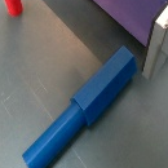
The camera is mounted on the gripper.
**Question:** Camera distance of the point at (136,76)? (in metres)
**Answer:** 0.177 metres

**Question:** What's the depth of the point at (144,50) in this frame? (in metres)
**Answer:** 0.189 metres

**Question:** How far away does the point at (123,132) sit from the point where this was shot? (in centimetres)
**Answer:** 15.8 centimetres

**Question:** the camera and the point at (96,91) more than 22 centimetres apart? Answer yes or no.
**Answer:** no

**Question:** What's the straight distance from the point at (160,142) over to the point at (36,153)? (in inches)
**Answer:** 3.6 inches

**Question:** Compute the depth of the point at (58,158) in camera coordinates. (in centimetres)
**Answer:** 15.1 centimetres

